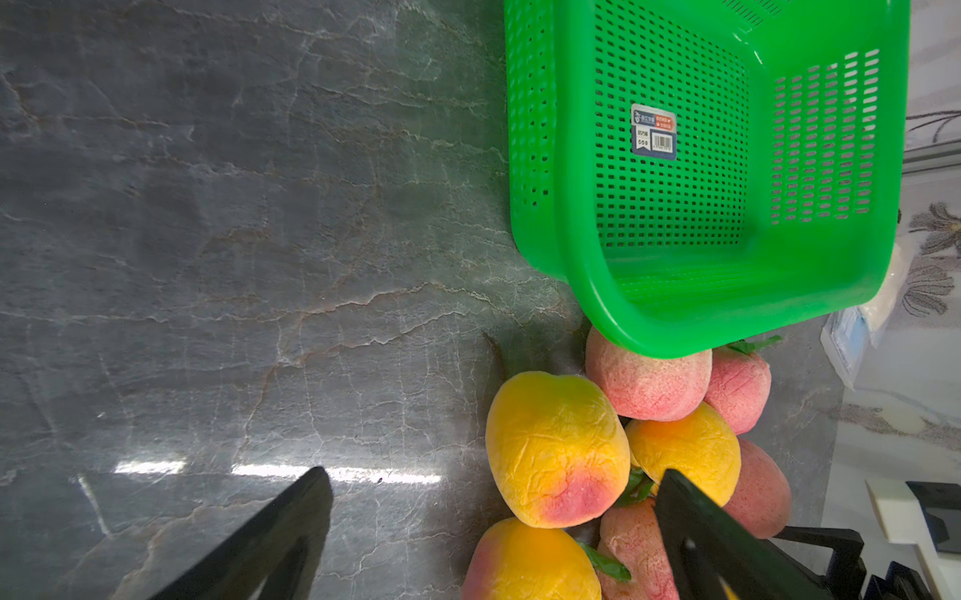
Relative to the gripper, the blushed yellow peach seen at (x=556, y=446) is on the right.
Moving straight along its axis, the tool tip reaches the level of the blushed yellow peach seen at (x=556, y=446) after 2.0 in.
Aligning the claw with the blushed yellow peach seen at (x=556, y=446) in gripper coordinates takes 1.3 in right and 1.7 in down.
